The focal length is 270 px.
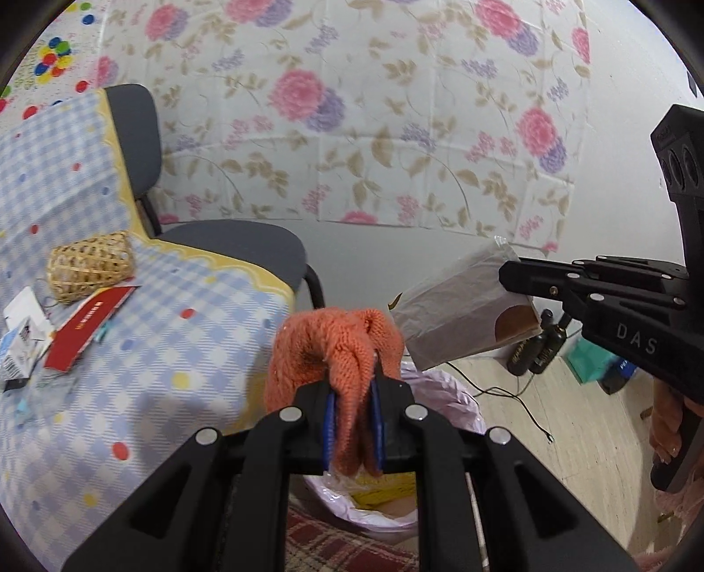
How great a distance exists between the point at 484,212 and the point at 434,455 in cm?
58.4

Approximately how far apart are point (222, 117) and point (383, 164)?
35.8cm

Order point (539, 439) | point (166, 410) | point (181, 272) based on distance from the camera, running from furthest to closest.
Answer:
point (539, 439) > point (181, 272) > point (166, 410)

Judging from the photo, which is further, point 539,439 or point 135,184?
point 539,439

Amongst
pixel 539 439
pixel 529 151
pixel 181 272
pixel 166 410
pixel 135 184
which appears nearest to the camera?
pixel 166 410

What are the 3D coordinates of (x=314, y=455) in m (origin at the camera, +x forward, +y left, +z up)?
(0.065, 0.010, -0.043)

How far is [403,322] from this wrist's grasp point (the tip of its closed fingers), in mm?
89

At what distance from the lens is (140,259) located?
33.7cm

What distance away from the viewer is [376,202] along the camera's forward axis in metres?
0.537

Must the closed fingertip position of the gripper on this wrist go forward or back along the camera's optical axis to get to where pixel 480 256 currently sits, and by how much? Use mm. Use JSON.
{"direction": "forward", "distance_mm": 27}

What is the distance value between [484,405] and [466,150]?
657 mm

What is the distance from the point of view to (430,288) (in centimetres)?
19.1

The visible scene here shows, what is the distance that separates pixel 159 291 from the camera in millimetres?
260

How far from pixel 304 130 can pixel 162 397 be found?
501mm

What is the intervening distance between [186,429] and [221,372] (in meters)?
0.058

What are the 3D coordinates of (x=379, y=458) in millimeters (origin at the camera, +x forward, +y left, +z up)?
(65, -8, -45)

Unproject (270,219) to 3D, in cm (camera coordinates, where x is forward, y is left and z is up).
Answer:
(57.5, 18.2, 17.3)

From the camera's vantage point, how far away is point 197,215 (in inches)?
22.59

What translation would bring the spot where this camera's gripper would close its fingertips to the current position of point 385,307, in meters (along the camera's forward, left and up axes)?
(0.566, -0.088, 0.008)

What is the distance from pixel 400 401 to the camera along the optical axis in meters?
0.085

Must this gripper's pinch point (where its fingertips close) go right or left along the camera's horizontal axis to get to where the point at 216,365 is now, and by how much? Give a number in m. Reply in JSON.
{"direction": "left", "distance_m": 0.113}

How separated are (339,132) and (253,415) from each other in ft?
1.607

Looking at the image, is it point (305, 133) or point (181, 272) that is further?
point (305, 133)

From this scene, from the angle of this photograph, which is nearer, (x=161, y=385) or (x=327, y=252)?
(x=161, y=385)

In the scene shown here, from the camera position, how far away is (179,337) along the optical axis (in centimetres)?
20.6

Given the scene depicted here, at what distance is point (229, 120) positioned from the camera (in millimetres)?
438

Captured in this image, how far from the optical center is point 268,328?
254mm
